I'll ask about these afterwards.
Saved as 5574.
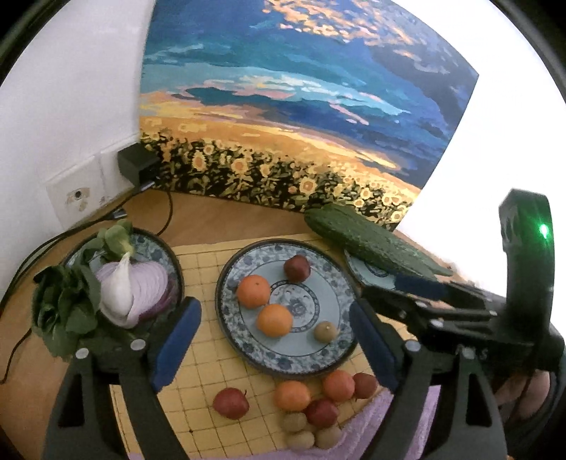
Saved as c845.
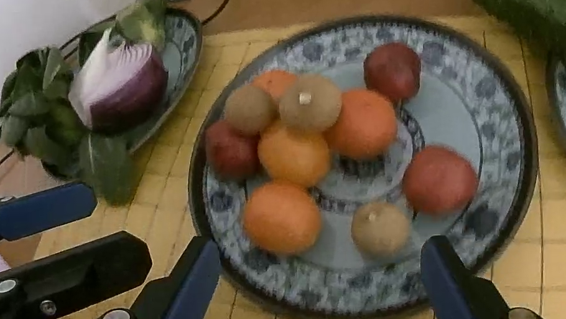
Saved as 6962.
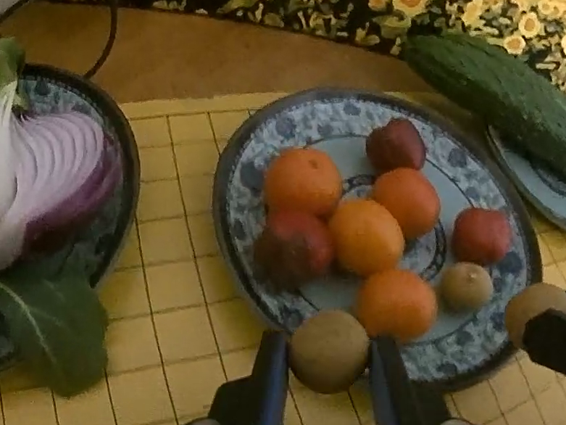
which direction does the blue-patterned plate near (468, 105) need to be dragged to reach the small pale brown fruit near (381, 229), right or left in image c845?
left

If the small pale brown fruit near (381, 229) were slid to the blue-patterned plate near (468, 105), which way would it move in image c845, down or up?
up

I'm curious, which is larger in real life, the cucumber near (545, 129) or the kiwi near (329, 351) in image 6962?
the cucumber

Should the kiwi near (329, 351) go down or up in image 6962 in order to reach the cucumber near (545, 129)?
up

